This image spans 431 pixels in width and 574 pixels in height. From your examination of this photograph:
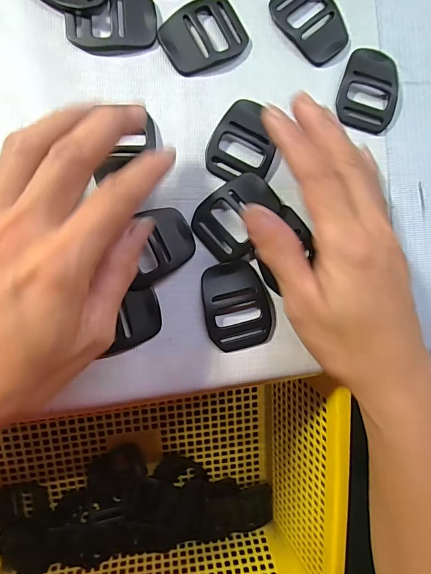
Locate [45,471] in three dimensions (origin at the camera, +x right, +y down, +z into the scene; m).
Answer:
(-0.146, 0.158, 0.343)

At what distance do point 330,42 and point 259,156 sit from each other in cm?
8.2

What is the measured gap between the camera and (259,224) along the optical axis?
0.633 ft

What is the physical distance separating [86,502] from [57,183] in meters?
0.312

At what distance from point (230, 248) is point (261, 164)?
5.1 centimetres

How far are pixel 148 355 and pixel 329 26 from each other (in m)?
0.217

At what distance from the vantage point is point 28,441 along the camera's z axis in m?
0.332

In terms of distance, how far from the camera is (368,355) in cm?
18.2

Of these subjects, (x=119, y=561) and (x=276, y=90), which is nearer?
(x=276, y=90)

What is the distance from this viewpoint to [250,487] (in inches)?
15.12

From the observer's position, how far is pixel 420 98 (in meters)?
0.247

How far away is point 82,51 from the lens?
0.708ft

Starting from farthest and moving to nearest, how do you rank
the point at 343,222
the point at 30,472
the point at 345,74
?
the point at 30,472, the point at 345,74, the point at 343,222

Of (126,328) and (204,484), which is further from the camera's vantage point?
(204,484)

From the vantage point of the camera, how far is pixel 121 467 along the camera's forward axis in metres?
0.356

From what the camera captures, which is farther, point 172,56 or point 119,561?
point 119,561

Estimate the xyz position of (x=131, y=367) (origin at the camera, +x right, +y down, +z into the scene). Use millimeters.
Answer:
(-45, 43, 214)

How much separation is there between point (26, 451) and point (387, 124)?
0.364 meters

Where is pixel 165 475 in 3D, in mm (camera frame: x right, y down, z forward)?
(-46, 172, 364)

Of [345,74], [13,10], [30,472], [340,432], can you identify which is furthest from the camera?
[30,472]

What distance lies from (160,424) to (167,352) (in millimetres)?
165

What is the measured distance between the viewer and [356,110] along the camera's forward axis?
24.0 centimetres

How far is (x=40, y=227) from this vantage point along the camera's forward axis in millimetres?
151
